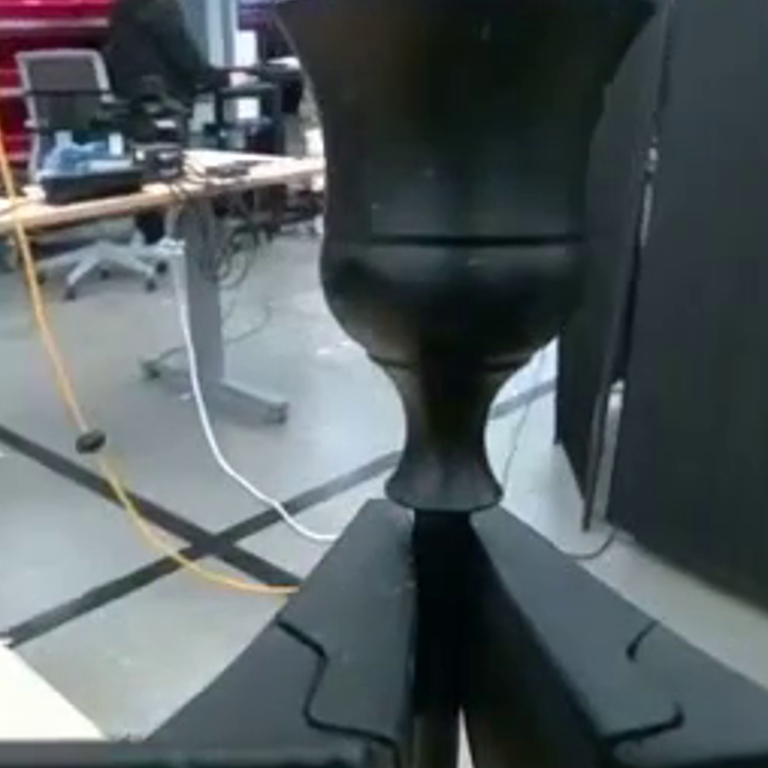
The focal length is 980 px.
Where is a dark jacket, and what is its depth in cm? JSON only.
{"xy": [152, 46], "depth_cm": 461.9}
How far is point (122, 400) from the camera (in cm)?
339.6
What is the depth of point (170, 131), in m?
3.470
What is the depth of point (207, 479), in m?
2.797
